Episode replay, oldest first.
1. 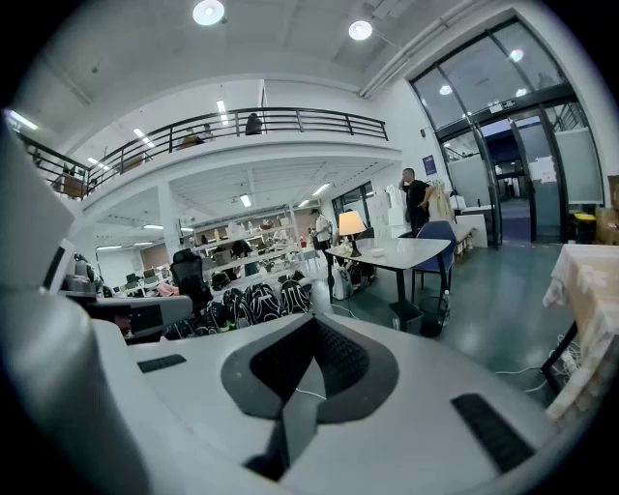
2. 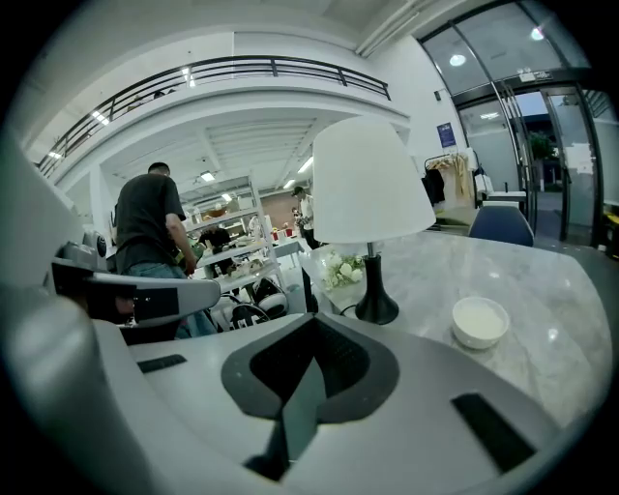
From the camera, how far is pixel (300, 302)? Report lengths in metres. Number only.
1.65
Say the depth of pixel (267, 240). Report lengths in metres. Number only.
1.71
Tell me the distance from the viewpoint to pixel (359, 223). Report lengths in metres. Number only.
0.18
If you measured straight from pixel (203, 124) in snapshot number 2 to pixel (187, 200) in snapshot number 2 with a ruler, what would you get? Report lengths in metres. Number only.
1.05
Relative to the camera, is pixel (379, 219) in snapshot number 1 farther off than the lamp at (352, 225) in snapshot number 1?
Yes.
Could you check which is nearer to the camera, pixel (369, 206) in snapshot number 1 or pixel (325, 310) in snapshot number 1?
pixel (325, 310) in snapshot number 1
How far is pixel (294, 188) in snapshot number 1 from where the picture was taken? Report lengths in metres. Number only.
5.03
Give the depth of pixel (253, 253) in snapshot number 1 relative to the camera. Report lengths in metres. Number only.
2.65
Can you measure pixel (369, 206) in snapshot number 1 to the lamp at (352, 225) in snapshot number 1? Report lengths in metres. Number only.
3.90
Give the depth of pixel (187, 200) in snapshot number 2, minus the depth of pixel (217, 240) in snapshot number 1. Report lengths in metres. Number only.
-0.53
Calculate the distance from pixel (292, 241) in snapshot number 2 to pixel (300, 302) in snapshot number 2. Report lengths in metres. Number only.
1.33
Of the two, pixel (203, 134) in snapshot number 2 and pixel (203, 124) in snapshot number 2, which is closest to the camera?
pixel (203, 124) in snapshot number 2
